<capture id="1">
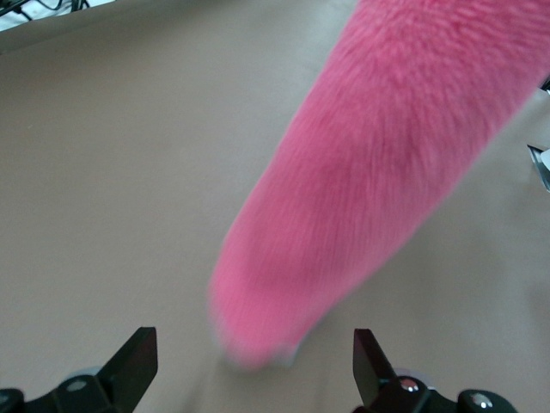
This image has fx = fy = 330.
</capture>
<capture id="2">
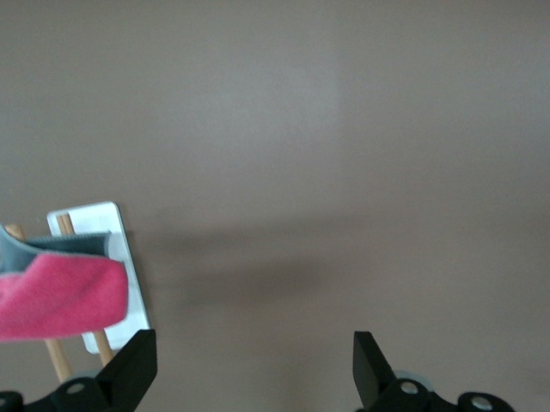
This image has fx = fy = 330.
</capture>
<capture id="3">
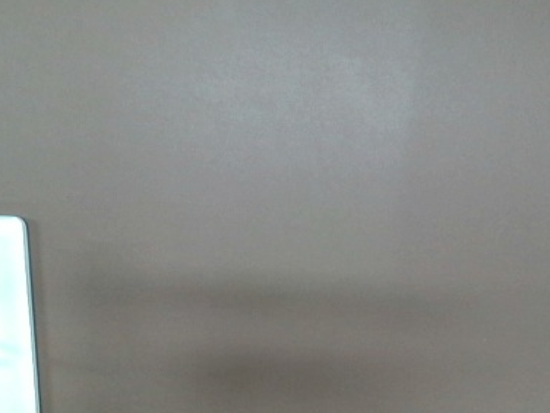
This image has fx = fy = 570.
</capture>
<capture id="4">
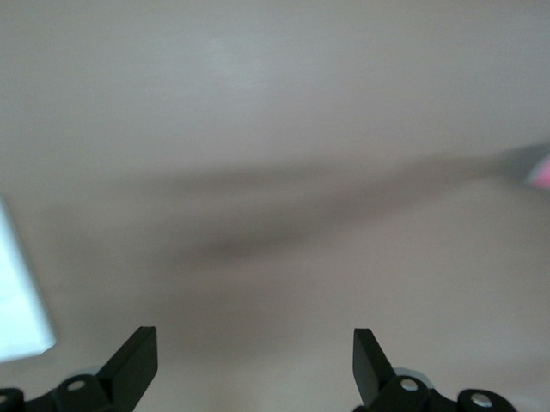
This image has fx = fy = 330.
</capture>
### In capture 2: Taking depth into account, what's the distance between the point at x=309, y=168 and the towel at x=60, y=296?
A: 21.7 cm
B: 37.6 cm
B

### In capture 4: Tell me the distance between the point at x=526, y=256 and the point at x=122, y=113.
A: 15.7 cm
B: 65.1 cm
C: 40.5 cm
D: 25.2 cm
B

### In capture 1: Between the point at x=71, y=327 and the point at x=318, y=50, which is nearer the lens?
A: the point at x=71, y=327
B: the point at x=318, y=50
A

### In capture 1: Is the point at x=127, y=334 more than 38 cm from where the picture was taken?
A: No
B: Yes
A

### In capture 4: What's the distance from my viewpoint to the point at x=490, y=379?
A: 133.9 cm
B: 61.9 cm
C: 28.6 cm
B

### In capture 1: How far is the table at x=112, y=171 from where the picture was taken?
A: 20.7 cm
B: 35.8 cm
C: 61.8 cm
B

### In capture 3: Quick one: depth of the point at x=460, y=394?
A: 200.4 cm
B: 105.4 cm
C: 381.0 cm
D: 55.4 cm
D

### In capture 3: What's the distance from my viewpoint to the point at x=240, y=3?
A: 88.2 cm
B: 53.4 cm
B

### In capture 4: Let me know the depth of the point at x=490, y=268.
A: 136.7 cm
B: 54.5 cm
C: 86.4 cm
B

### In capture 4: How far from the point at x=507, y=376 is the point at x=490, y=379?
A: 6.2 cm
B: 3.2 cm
B

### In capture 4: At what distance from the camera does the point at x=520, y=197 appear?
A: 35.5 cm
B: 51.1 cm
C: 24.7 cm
B

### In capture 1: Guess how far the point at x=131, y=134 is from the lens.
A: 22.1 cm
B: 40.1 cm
B

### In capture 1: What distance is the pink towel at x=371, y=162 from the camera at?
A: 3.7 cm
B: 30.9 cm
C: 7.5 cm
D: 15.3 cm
D

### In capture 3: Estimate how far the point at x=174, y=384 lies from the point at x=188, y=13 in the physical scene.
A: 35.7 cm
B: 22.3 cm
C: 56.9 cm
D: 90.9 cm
A

